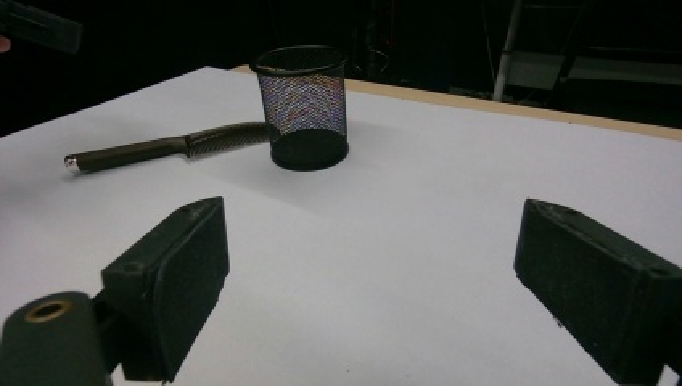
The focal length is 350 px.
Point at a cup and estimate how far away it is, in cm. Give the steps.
Pixel: (304, 60)
Endpoints: (297, 47), (301, 169)
Size in the image = sqrt((301 - 297)**2 + (169 - 47)**2) = 122 px
Actual size ~ 12.4 cm
Distance = focal length * actual size / size in the image = 350 * 12.4 / 122 = 35.6 cm
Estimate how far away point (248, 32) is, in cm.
143.9
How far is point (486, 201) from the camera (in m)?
0.291
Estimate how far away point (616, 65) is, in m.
1.284
